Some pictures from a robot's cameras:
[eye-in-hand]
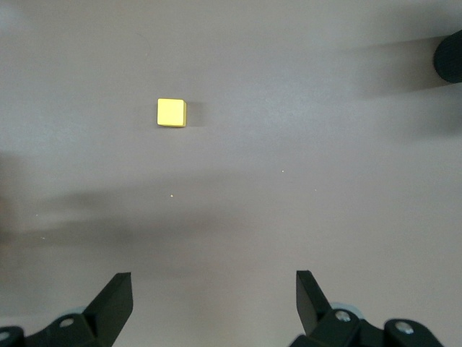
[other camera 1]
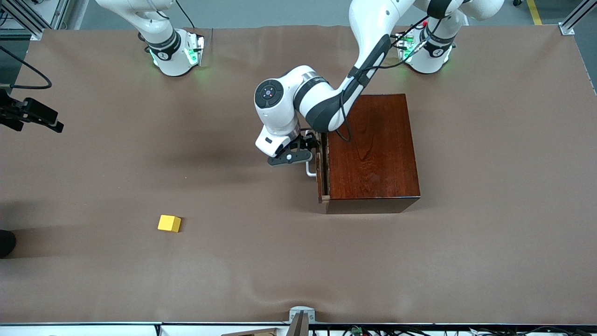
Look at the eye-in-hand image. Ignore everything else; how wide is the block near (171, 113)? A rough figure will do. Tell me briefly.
I'd estimate 6 centimetres.

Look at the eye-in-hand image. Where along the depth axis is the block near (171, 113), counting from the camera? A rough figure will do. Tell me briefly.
Its depth is about 54 centimetres.

